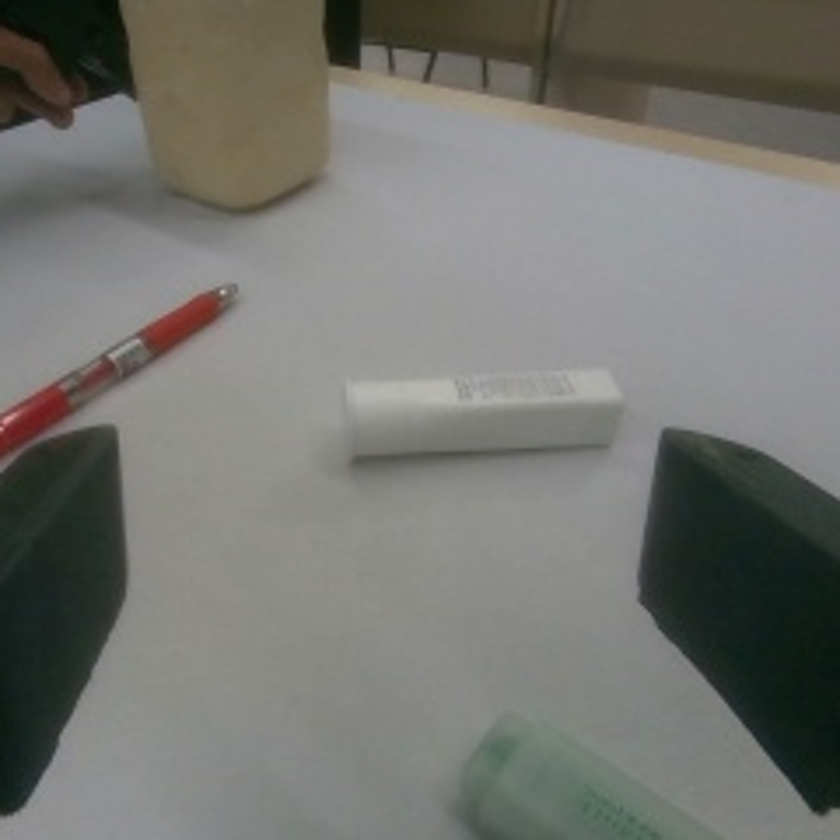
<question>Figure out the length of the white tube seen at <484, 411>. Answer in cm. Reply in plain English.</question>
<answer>Judging from the image, the white tube seen at <484, 411> is about 8.8 cm long.</answer>
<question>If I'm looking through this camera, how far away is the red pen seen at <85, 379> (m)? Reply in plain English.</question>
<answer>Relative to the camera, the red pen seen at <85, 379> sits at a depth of 0.287 m.</answer>
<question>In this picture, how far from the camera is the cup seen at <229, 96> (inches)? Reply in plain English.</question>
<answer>In this image, the depth of the cup seen at <229, 96> is roughly 14.7 in.</answer>
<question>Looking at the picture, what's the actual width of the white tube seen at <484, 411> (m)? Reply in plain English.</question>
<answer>The estimated width of the white tube seen at <484, 411> is 0.024 m.</answer>
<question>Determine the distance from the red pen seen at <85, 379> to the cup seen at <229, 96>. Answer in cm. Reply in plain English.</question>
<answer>Going straight from the red pen seen at <85, 379> to the cup seen at <229, 96> covers 17.4 cm.</answer>
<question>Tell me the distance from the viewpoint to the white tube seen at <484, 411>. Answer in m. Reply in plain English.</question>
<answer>The estimated depth of the white tube seen at <484, 411> from the camera is 0.242 m.</answer>
